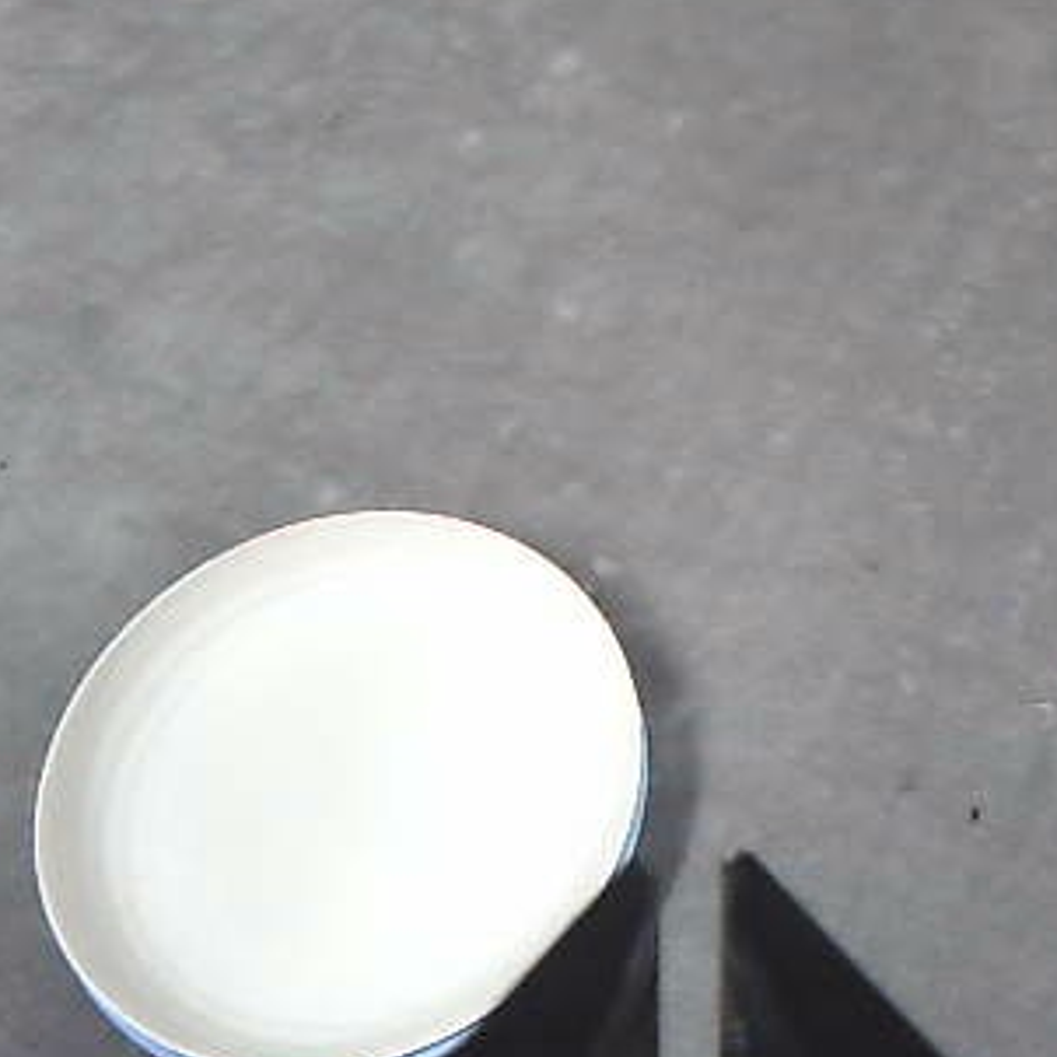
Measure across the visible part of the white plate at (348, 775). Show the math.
Real size ≈ 20.7 cm
Edge pixels: (109, 1015), (557, 567)
Size in the image = √((557 − 109)² + (1015 − 567)²) = 634 px
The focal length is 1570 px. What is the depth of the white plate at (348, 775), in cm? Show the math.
Depth = focal length × real size / size in the image = 1570 × 20.7 / 634 = 51.3 cm
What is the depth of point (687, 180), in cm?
72.5
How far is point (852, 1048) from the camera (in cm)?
9.1
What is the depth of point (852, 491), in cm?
60.5
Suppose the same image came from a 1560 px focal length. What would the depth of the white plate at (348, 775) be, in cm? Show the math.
Depth = focal length × real size / size in the image = 1560 × 20.7 / 634 = 50.9 cm
